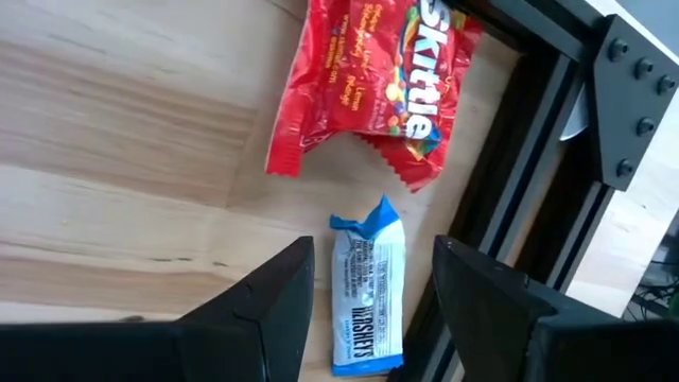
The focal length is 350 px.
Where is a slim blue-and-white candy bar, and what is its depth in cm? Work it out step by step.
Pixel: (365, 292)
Edges: (331, 286), (403, 285)
Apparent size = √((403 − 331)² + (286 − 285)²) = 72 px
True size ≈ 2.9 cm
Depth = focal length × true size / apparent size = 350 × 2.9 / 72 = 14.1 cm
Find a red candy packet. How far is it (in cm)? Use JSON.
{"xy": [370, 79], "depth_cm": 11.0}
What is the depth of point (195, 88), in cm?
10.9
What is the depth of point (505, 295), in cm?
6.7
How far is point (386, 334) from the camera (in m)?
0.147
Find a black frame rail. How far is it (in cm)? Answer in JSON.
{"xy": [509, 159], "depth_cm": 14.6}
